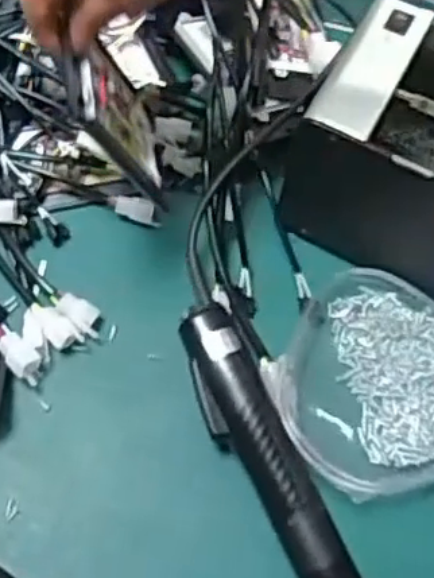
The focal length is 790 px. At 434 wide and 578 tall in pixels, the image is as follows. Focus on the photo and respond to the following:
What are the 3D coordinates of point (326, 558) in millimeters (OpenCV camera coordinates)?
(61, 154, 515)

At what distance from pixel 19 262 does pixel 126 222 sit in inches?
3.59

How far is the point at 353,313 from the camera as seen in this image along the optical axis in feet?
1.95

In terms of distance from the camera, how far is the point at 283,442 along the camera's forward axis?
1.758ft

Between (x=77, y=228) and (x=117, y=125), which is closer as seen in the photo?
(x=117, y=125)

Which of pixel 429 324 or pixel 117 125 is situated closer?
pixel 117 125

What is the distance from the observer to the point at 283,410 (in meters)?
0.55

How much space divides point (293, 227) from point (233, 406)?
0.15 metres

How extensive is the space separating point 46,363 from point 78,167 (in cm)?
15.4

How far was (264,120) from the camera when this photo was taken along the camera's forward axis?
62.8 cm

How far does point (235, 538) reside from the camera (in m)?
0.57

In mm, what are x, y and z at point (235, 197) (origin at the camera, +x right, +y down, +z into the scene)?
(13, -70, 600)

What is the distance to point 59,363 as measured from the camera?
1.882ft

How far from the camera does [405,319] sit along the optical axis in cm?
59.8

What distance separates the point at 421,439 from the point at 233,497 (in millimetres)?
129

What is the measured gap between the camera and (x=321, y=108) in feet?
1.63

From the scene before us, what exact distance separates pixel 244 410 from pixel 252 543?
95 mm

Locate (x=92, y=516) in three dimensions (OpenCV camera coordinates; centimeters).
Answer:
(-8.4, 14.6, 54.6)

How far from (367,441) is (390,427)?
1.8cm

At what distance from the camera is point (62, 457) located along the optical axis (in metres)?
0.56
